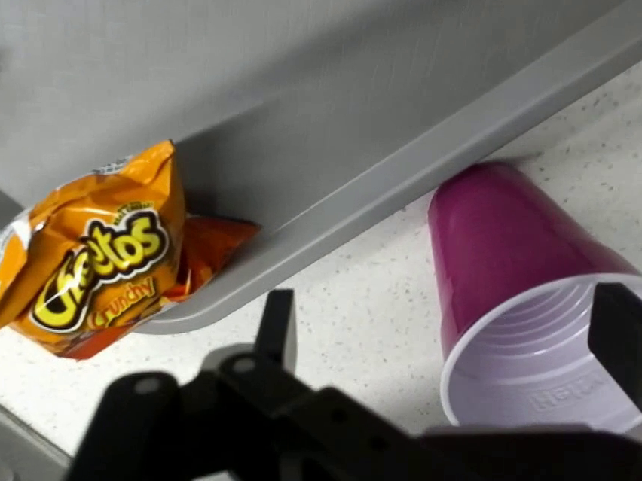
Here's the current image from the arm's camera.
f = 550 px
Prompt: How far from the orange snack bag at (108, 260) is the spot at (341, 236)?
Response: 4.4 in

Prompt: depth from camera for the spot at (564, 71)
Response: 9.5 in

Prompt: Figure out whether the spot at (7, 333) or the spot at (23, 272) is nearer the camera.
Response: the spot at (23, 272)

Prompt: Checking: how far is the spot at (341, 236) from my camera right now?
Response: 10.8 in

